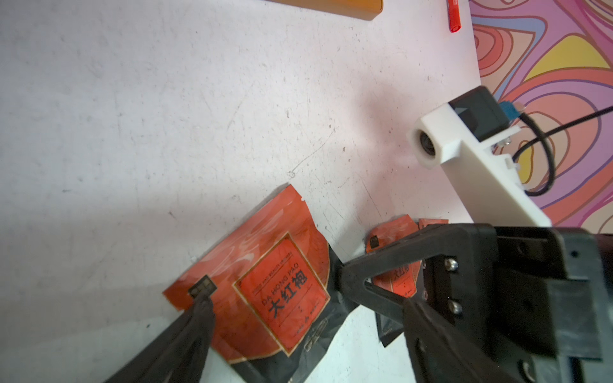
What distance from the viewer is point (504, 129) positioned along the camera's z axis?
133 millimetres

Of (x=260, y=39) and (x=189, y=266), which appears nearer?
(x=189, y=266)

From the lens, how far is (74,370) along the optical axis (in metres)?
0.071

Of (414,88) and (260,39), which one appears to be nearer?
(260,39)

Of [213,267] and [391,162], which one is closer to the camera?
[213,267]

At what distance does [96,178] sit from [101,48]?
0.047 m

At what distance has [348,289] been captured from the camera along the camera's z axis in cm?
13.6

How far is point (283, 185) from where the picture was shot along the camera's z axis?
129mm

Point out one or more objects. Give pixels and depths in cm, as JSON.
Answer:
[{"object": "labelled tea bag", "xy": [282, 299], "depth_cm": 11.6}]

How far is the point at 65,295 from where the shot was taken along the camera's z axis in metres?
0.072

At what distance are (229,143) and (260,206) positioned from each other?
1.39 inches

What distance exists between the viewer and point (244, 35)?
12.1 cm

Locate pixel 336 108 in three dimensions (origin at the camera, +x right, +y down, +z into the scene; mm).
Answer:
(23, -57, 165)

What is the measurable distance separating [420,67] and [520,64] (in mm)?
430

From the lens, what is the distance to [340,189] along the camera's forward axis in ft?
0.527

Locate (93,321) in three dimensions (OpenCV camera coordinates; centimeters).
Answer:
(-7.6, 4.4, 7.5)

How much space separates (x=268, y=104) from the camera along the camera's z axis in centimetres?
12.6

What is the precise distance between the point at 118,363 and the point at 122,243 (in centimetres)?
4.0
